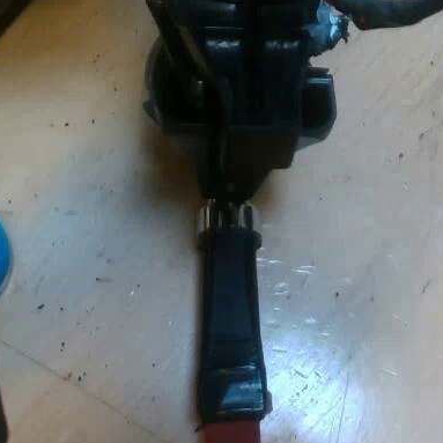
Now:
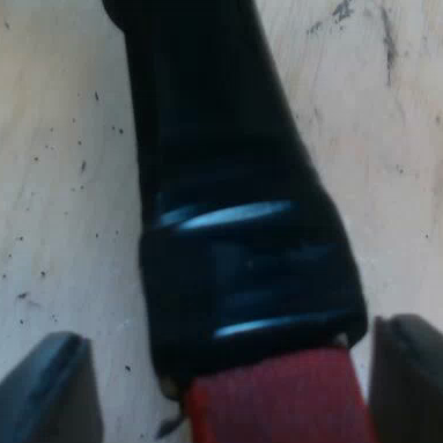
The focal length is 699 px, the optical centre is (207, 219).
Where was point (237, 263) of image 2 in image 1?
moved
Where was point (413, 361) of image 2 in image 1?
on the gripper
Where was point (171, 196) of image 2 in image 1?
moved
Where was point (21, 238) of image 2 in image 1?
hidden
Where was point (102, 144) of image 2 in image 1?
hidden
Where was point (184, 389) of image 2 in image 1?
moved
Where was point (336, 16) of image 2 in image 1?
out of view
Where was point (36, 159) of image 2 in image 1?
hidden
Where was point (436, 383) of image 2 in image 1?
on the gripper
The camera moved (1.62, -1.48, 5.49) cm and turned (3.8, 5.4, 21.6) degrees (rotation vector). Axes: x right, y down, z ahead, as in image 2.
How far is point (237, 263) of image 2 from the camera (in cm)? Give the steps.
Same point in image 1: it moved, so can't triangulate
Depth by eye ≈ 11.0 cm
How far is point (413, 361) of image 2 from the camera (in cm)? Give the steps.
Same point in image 1: it moves with the camera, so can't triangulate
Depth by eye ≈ 9.7 cm
